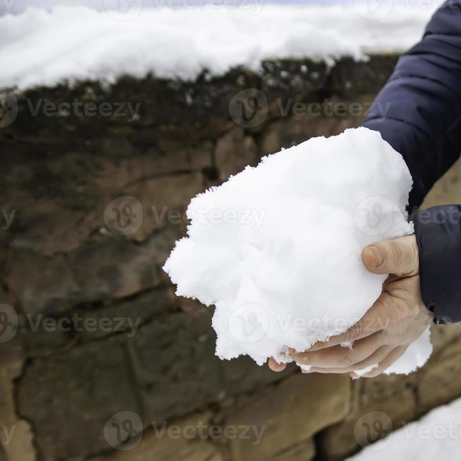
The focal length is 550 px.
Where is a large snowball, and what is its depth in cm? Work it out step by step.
Location: (295, 246)
Edge pixels: (213, 318), (399, 155)
Size in the image = √((399 - 213)² + (318 - 155)²) = 247 px
Physical size ≈ 23.0 cm
Distance = focal length × physical size / size in the image = 550 × 23.0 / 247 = 51.2 cm
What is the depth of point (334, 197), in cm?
51.4
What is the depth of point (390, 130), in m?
0.597
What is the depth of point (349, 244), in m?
0.496
